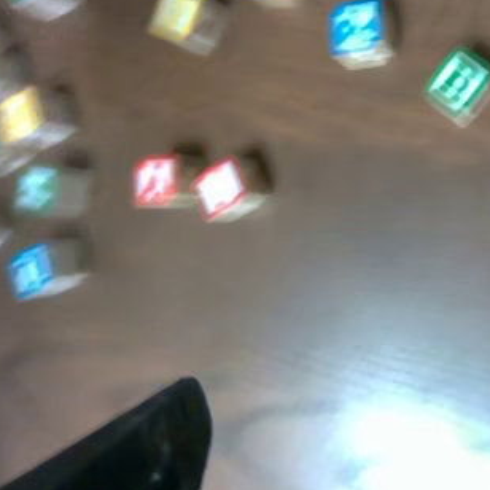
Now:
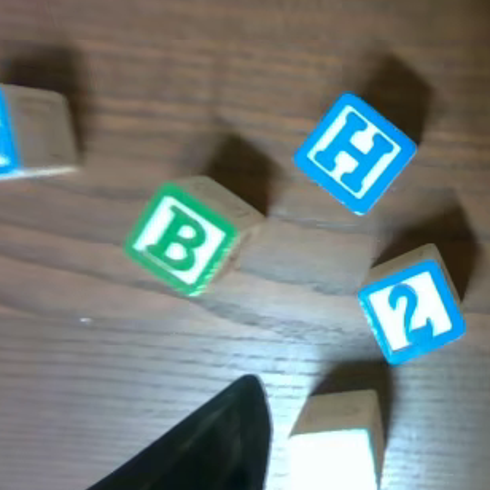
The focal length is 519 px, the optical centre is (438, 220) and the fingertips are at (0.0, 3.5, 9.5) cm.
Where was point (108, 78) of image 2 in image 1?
[417, 6]
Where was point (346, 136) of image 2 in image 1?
out of view
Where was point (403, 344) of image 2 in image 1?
out of view
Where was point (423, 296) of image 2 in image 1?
out of view
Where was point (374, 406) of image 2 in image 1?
out of view
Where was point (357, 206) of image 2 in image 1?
out of view
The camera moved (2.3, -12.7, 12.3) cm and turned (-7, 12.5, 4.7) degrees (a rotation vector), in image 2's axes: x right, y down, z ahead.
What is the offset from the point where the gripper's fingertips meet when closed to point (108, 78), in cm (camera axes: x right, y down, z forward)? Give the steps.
Same point in image 1: (417, 6)
Lens distortion: small
With the camera's turn undone = (417, 6) rotated by (7, -12.5, -4.7) degrees = (273, -75)
Parallax in x = 273 − 108 = 165 px
Pixels from centre = 273 − 438 = -165 px
Depth = (focal length × move right − pixels from centre × move ahead) ÷ parallax = (519 × 2.3 − (-165) × 12.3) ÷ 165 = (1193.7 − (-2029.5)) ÷ 165 = 3223.2 ÷ 165 = 19.5 cm
Right of the camera ≈ -12.6 cm
Down from the camera ≈ -5.4 cm
Offset = (right, down, depth) − fingertips = (-12.6, -5.4, 19.5) − (0.0, 3.5, 9.5) = (-12.6, -8.9, 10.0) cm
Is that point where the fingertips would close? no
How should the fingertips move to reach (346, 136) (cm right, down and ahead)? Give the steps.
Same point in image 1: out of view, so can't triangulate
Depth ≈ 16.7 cm
Right of the camera = (x − centre x) × depth ÷ focal length = (346 − 438) × 16.7 ÷ 519 = -3.0 cm
Down from the camera = (y − centre y) × depth ÷ focal length = (136 − 220) × 16.7 ÷ 519 = -2.7 cm
Offset = (right, down, depth) − fingertips = (-3.0, -2.7, 16.7) − (0.0, 3.5, 9.5) = (-3.0, -6.2, 7.2) cm
Is that point where the fingertips would close? no
